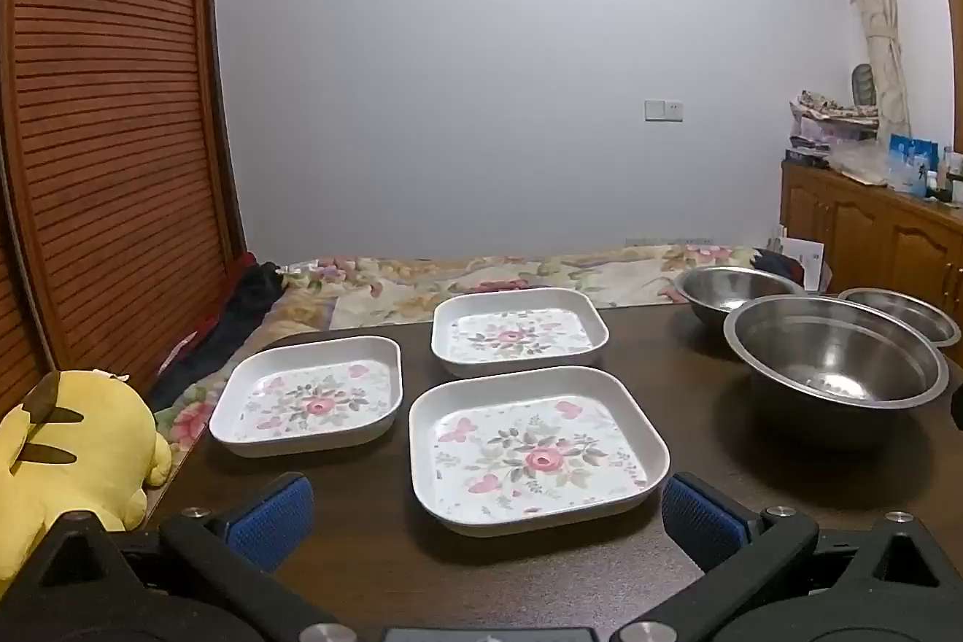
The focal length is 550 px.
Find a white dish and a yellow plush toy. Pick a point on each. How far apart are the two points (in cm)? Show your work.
White dish: at (524, 451), depth ≈ 34.6 cm
Yellow plush toy: at (83, 444), depth ≈ 54.6 cm
Difference across the image ≈ 54.4 cm
Depth difference = 54.6 - 34.6 = 20.0 cm
Total distance = √(difference across the image² + depth difference²) = √(54.4² + 20.0²) = 58.0 cm
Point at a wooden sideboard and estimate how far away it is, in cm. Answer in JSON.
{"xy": [958, 260], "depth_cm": 109.2}
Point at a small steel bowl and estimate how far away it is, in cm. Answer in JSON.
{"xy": [914, 312], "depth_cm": 41.5}
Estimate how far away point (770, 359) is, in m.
0.400
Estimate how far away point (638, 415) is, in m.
0.341
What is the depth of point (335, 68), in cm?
189.4
